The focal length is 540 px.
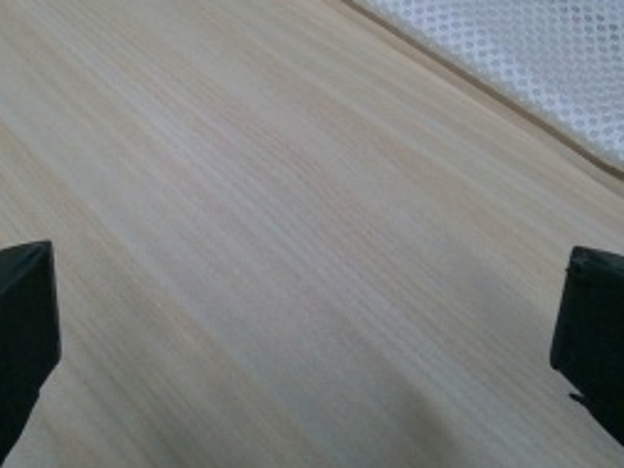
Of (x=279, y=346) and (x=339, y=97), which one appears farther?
(x=339, y=97)

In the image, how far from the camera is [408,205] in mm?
152

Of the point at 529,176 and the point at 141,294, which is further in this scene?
the point at 529,176

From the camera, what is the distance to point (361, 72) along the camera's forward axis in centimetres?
17.6

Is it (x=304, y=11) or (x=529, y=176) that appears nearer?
(x=529, y=176)

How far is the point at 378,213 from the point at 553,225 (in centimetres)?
4.9

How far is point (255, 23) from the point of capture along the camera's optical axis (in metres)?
0.183

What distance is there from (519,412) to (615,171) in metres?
0.084

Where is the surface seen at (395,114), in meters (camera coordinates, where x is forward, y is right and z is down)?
(0.168, 0.025, -0.037)

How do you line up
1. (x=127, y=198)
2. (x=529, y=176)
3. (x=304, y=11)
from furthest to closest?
(x=304, y=11), (x=529, y=176), (x=127, y=198)

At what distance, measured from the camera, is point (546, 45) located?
180 mm

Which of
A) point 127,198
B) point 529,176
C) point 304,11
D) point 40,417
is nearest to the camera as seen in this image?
point 40,417

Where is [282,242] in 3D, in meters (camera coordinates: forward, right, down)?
(0.143, -0.008, 0.002)

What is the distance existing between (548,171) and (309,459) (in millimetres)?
109

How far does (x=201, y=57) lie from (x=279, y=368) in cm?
10.5

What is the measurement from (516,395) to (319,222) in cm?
6.3

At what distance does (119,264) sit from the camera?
133mm

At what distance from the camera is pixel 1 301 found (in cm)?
6.9

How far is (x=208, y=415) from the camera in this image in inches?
4.68

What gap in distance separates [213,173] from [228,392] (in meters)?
0.062

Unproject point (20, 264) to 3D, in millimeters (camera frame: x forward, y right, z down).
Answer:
(77, -44, 5)

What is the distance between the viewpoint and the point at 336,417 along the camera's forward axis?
12.3 centimetres

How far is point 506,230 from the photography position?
0.504 feet
